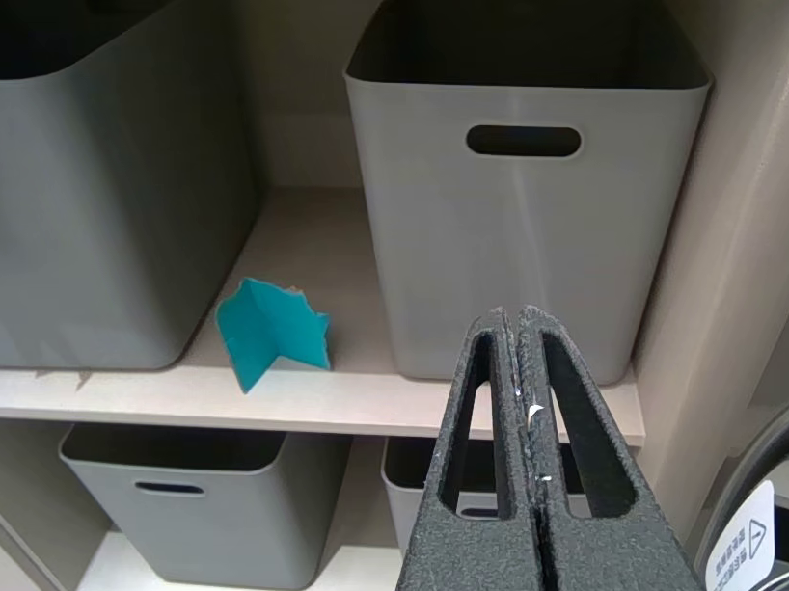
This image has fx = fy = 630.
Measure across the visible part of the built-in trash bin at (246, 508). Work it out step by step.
Real span ≈ 29.7 cm
Opposite edges: (99, 501), (332, 513)
Span in the image = sqrt((332 - 99)^2 + (513 - 501)^2) = 233 px
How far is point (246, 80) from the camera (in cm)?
79.8
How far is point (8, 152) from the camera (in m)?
0.462
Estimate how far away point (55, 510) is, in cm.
83.2
